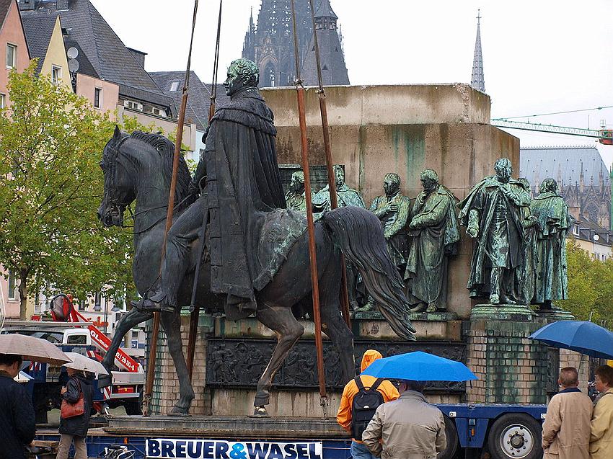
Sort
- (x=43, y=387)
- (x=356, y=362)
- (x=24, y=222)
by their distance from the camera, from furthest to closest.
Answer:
(x=24, y=222)
(x=43, y=387)
(x=356, y=362)

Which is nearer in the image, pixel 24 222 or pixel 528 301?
pixel 528 301

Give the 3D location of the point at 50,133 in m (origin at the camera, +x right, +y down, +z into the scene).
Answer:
(-8.73, -3.27, 46.81)

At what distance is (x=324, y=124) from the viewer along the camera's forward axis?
15234mm

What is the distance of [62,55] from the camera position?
7306cm

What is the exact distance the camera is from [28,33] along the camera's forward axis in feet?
242

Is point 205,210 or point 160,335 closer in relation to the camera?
point 205,210

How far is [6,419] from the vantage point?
32.8ft

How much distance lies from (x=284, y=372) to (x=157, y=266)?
15.7ft

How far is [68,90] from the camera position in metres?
63.2

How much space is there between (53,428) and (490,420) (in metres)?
8.27

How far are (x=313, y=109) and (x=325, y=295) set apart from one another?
695cm

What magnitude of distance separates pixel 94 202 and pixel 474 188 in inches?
1108

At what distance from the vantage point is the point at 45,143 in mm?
47500

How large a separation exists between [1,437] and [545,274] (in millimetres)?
12333

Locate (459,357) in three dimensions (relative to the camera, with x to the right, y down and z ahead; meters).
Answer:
(2.21, 1.85, 19.88)

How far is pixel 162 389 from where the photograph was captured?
20.6 meters

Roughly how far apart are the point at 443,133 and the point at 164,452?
8.39 m

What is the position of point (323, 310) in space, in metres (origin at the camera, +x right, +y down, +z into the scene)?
(0.19, 0.90, 15.23)

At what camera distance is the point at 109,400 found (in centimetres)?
2811

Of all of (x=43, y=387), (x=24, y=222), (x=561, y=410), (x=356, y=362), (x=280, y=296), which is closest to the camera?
(x=561, y=410)

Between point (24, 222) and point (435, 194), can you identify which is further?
point (24, 222)

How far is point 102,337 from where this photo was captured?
3331cm
